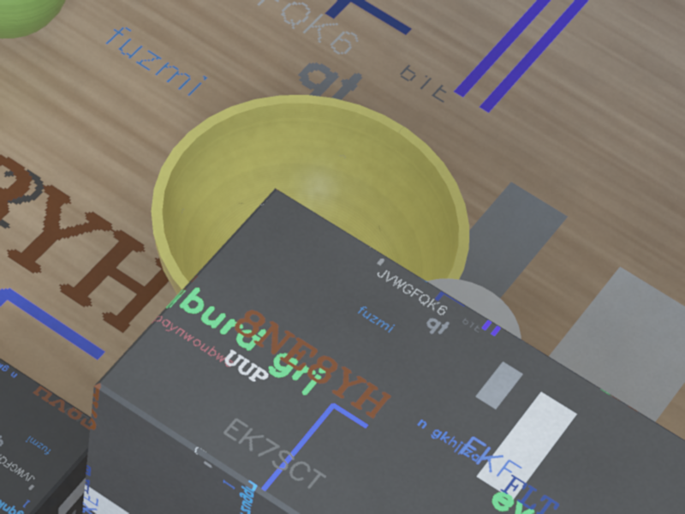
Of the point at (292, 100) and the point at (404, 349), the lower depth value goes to the point at (404, 349).
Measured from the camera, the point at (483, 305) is 54.7 cm away.
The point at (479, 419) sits 45.7 cm from the camera.
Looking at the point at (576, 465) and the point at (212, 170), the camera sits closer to the point at (576, 465).
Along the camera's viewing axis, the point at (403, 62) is 76.7 cm out.
